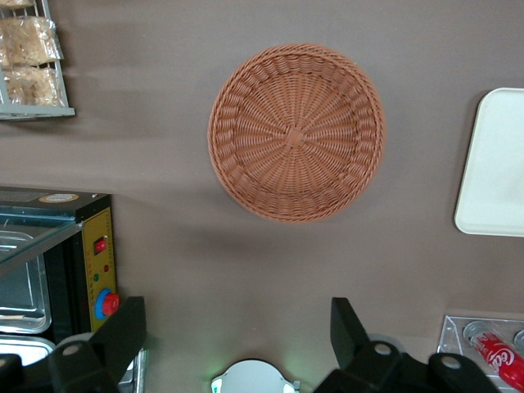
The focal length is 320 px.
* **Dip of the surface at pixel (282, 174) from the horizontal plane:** 2 deg
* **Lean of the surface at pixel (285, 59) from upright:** 29 deg
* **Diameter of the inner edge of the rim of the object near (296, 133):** 0.273 m
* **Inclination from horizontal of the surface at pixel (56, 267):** 14 deg
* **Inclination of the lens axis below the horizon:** 76 deg
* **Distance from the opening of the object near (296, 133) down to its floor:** 0.049 m
